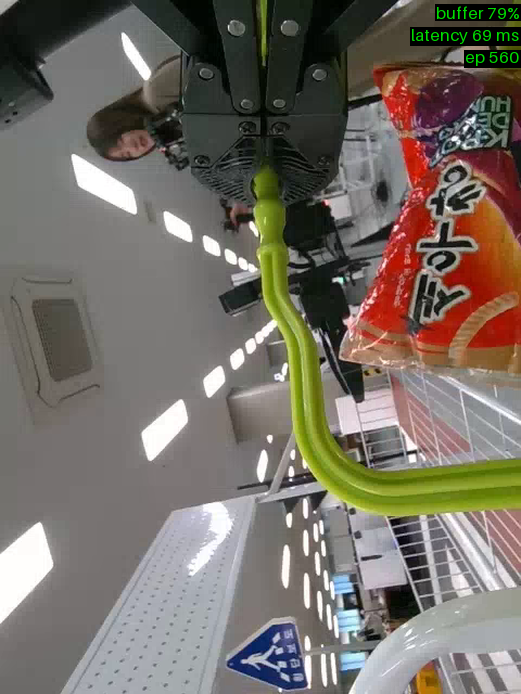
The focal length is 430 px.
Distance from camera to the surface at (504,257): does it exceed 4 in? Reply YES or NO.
YES
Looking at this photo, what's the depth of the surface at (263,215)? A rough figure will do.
7 in
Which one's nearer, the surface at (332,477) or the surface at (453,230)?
the surface at (332,477)
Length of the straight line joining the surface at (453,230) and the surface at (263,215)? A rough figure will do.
4 in
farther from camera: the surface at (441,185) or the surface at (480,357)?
the surface at (441,185)
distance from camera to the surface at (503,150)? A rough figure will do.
9 in
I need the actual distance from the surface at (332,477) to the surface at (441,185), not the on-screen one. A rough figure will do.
7 in
